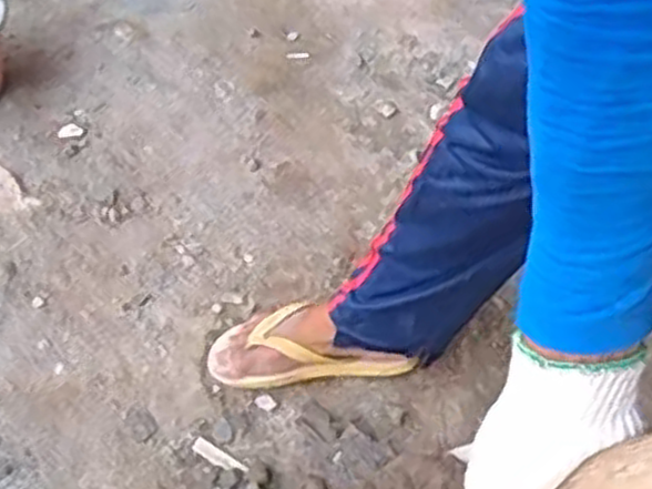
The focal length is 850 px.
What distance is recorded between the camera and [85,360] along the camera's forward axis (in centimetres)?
104.4

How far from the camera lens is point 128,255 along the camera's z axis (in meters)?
1.156

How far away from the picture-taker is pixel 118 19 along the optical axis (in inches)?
59.26

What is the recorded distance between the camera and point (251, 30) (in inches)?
57.49

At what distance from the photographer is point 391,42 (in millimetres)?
1399

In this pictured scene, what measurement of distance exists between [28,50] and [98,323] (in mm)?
648

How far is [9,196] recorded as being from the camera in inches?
49.25

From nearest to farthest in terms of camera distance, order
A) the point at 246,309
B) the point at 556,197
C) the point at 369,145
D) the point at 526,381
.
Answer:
the point at 556,197, the point at 526,381, the point at 246,309, the point at 369,145

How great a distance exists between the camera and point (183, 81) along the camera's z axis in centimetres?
140.0

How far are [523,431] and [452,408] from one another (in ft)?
1.631

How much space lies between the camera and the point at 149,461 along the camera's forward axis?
95.9 cm

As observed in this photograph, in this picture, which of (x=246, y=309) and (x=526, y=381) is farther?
(x=246, y=309)

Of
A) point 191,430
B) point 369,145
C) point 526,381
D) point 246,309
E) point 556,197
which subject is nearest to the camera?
point 556,197

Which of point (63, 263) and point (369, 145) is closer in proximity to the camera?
point (63, 263)

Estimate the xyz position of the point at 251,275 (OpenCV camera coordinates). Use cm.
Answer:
(-9.8, 4.0, 111.6)

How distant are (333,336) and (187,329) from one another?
0.210 metres

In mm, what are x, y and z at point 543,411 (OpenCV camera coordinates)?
(118, 90, 474)

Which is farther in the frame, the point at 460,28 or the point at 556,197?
the point at 460,28

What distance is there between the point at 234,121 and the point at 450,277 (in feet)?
1.949

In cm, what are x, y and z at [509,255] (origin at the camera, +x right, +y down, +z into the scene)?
(17.6, 1.0, 82.7)

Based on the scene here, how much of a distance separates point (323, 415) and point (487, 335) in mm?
220

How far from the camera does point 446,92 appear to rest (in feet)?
4.373

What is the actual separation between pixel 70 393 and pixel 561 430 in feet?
2.299
